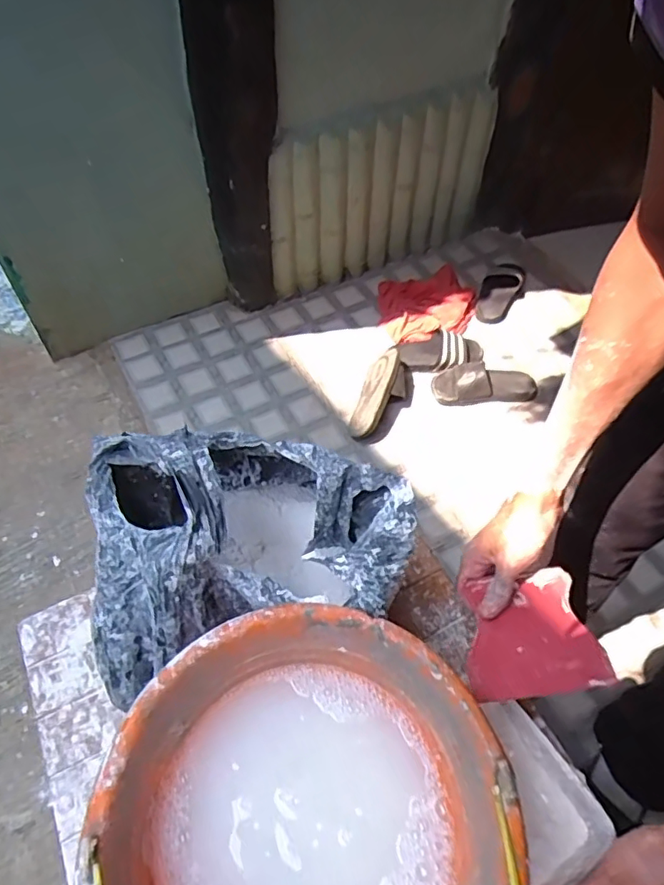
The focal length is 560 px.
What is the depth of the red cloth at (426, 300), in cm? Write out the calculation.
Edges: (379, 314), (475, 294)
Real size ≈ 27.8 cm
Apparent size = √((475 - 379)² + (314 - 294)²) = 98 px
Depth = focal length × real size / apparent size = 560 × 27.8 / 98 = 158.9 cm
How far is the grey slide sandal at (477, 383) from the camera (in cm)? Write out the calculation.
Edges: (431, 387), (535, 381)
Real size ≈ 26.3 cm
Apparent size = √((535 - 431)² + (387 - 381)²) = 104 px
Depth = focal length × real size / apparent size = 560 × 26.3 / 104 = 141.6 cm
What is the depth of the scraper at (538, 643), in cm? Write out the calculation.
Edges: (467, 675), (607, 653)
Real size ≈ 12.8 cm
Apparent size = √((607 - 467)² + (675 - 653)²) = 142 px
Depth = focal length × real size / apparent size = 560 × 12.8 / 142 = 50.5 cm
